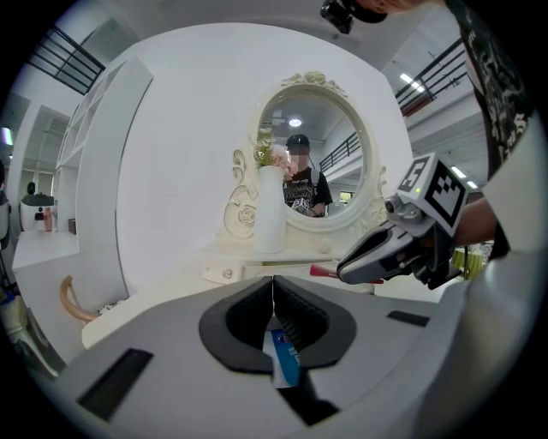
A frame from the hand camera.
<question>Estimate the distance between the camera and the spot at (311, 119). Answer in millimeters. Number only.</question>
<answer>459</answer>
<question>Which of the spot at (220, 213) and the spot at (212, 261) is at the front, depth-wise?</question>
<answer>spot at (212, 261)</answer>
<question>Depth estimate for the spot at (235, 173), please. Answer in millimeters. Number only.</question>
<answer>420</answer>
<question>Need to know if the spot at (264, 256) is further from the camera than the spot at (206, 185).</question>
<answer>nope</answer>
